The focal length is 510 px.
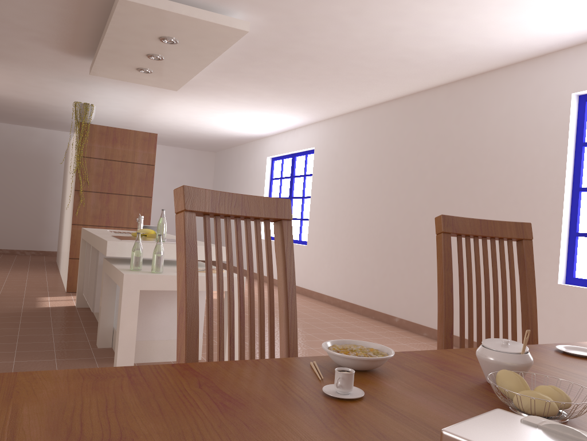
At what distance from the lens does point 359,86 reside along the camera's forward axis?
5.34 m

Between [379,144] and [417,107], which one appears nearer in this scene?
[417,107]

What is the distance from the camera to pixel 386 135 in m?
5.85

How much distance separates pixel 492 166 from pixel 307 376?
4032mm

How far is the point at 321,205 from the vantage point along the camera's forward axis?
706 centimetres

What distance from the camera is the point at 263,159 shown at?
9053mm

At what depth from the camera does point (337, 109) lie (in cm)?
645

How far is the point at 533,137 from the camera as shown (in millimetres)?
4087

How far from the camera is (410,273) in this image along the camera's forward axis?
5.30m

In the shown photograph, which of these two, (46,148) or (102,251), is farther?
(46,148)

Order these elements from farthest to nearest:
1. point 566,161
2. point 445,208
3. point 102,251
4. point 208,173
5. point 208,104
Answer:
point 208,173 > point 208,104 > point 445,208 > point 566,161 > point 102,251

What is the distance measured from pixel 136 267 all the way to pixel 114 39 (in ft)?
6.76

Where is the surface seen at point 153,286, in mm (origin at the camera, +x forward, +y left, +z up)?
(2941, 811, -380)

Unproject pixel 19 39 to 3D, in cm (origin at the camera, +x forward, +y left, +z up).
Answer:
(469, 252, 166)

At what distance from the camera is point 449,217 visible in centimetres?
154

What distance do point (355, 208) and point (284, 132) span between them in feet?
8.44

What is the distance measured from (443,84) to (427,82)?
165 millimetres

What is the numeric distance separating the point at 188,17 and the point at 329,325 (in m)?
3.18

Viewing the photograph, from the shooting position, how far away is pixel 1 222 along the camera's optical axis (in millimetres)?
9728

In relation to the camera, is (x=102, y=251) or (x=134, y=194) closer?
(x=102, y=251)

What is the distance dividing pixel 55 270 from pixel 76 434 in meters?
8.18

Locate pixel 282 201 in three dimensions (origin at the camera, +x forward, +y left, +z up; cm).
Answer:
(130, 3, 5)

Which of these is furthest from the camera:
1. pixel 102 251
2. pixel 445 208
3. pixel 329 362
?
pixel 445 208
